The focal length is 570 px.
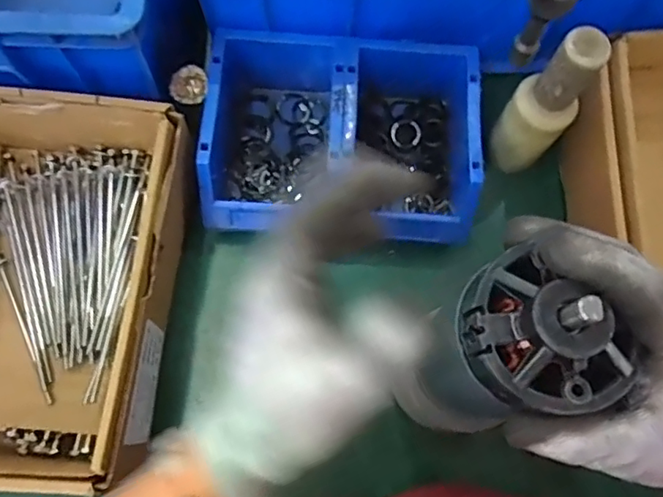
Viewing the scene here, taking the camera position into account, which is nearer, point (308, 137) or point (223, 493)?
point (223, 493)

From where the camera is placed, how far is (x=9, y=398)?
0.39m

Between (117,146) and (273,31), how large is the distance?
0.15 m

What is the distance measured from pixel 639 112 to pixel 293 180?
30.3cm

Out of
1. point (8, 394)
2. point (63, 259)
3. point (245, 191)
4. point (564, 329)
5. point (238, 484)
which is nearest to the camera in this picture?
point (564, 329)

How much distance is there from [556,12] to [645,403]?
17.5 cm

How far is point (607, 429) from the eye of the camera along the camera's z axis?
0.807 feet

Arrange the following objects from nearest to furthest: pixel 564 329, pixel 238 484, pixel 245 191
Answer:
1. pixel 564 329
2. pixel 238 484
3. pixel 245 191

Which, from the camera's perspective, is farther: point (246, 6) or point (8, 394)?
point (246, 6)

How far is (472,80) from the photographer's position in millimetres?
446

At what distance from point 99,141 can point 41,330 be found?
0.15m

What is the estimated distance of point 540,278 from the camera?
249 millimetres

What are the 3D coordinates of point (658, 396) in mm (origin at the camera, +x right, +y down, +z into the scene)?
(139, 63, 242)

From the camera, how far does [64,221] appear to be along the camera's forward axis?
1.456ft

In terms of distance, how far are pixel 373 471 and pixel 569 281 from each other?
0.860 ft

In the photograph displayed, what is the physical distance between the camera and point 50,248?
435mm

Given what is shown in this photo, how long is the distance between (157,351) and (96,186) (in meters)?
0.14

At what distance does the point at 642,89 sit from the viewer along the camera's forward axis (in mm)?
478

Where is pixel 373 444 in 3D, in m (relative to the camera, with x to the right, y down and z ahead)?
(0.032, 0.150, 0.435)

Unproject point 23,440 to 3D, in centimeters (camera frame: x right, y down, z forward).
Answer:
(-21.4, 13.4, 39.6)

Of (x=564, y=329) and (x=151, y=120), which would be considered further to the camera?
(x=151, y=120)

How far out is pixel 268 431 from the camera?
24.3 cm

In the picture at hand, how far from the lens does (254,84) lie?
0.51 metres
